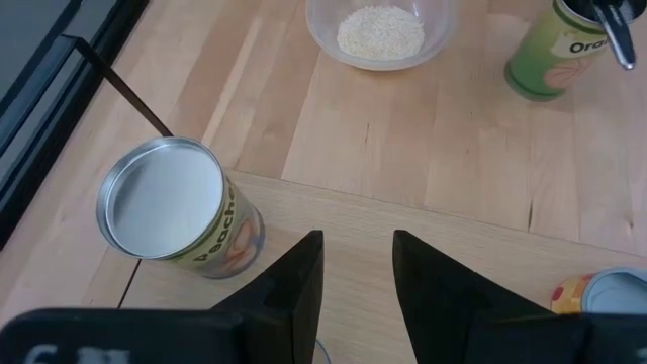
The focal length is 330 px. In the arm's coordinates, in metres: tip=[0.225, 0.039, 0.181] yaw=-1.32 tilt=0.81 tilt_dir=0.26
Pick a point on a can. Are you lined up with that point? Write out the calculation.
Can: at (178, 217)
Where the gripper would land, going straight down: (343, 300)
Gap right in the picture ≈ -0.089 m
Gap up in the picture ≈ 0.029 m
Picture right, in the arm's axes = (cos(yaw), sin(yaw)) = (cos(-1.32), sin(-1.32)) = (0.248, -0.969)
Picture up, in the arm's axes = (-sin(yaw), cos(yaw)) = (0.969, 0.248)
Move = gap right * picture right + gap up * picture up = -0.089 * (0.248, -0.969) + 0.029 * (0.969, 0.248) = (0.006, 0.093) m
Goal = tip + move = (0.225, 0.039) + (0.006, 0.093) = (0.231, 0.132) m
Length of the move = sqrt(0.006^2 + 0.093^2) = 0.093 m
Lined up (within 0.02 m)? 0.093 >= 0.02, so no
